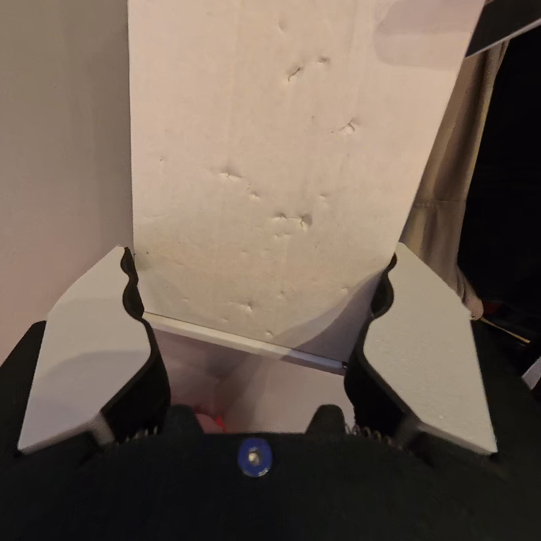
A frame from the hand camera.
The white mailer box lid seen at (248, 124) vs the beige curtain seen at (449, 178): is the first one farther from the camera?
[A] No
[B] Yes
[A] No
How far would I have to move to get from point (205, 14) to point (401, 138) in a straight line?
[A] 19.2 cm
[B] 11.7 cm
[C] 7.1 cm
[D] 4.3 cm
[C] 7.1 cm
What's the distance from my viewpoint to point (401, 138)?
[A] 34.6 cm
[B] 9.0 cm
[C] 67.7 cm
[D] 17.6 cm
[B] 9.0 cm
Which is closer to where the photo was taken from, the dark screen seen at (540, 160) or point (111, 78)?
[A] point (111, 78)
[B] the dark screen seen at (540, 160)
[A] point (111, 78)
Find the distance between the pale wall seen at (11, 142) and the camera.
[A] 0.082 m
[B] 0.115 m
[B] 0.115 m
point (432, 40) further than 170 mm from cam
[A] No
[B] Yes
[A] No
